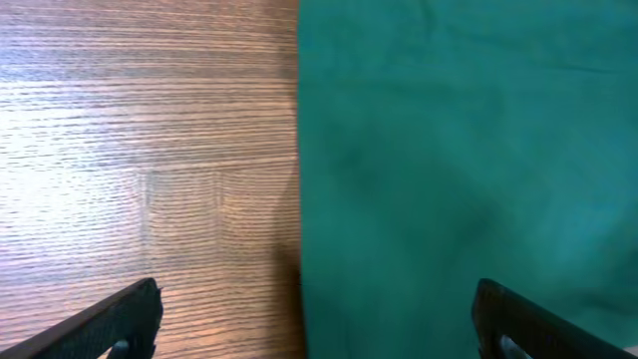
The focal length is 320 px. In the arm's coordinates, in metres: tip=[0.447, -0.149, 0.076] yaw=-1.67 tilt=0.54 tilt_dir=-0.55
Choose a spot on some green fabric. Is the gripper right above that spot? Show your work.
Green fabric: pixel (469, 95)
Where the gripper would land: (277, 244)
Error right in the picture ≈ 0.121 m
Error up in the picture ≈ 0.092 m
Picture right, in the arm's axes = (cos(yaw), sin(yaw)) = (cos(-1.67), sin(-1.67)) = (-0.099, -0.995)
Picture up, in the arm's axes = (-sin(yaw), cos(yaw)) = (0.995, -0.099)
Move = error right × picture right + error up × picture up = 0.121 × (-0.099, -0.995) + 0.092 × (0.995, -0.099) = (0.080, -0.130) m
Goal = tip + move = (0.447, -0.149) + (0.080, -0.130) = (0.527, -0.279) m
Distance to move = √(0.080² + (-0.130)²) = 0.153 m
Lined up (within 0.02 m)? 0.153 ≥ 0.02, so no
